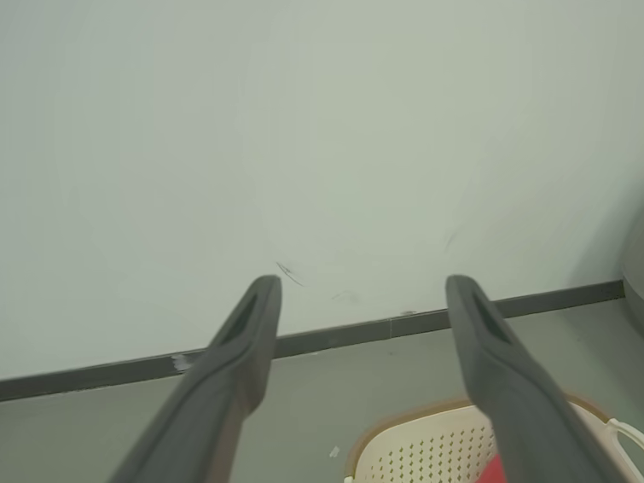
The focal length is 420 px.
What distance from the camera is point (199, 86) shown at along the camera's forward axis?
0.482 meters

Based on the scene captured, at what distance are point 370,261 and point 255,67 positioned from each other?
0.318 metres

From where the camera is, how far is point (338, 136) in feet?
1.730

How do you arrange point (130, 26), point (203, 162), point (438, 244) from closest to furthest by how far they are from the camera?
point (130, 26) < point (203, 162) < point (438, 244)

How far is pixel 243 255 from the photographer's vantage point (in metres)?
0.615

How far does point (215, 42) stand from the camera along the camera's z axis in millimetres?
458

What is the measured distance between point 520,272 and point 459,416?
33.7 centimetres

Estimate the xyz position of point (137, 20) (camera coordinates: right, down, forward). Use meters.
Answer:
(-0.189, -0.227, 0.442)

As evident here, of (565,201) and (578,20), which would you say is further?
(565,201)

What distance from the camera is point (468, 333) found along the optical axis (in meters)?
0.084

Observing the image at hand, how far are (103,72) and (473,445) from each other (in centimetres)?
58.2

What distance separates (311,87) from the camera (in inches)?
19.35

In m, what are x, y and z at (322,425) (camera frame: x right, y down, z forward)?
(0.001, 0.265, 0.611)

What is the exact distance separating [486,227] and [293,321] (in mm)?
340

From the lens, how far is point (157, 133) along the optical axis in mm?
509

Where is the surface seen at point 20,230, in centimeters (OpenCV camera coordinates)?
(-37.8, -1.3, 56.3)

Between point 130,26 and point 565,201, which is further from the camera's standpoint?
point 565,201

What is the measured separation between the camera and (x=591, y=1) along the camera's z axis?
0.450 m

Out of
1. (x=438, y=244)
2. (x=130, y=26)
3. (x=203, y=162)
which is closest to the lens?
(x=130, y=26)

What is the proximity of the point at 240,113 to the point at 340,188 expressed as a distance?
158mm

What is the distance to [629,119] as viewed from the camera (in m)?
0.539

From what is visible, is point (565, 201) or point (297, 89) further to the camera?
point (565, 201)
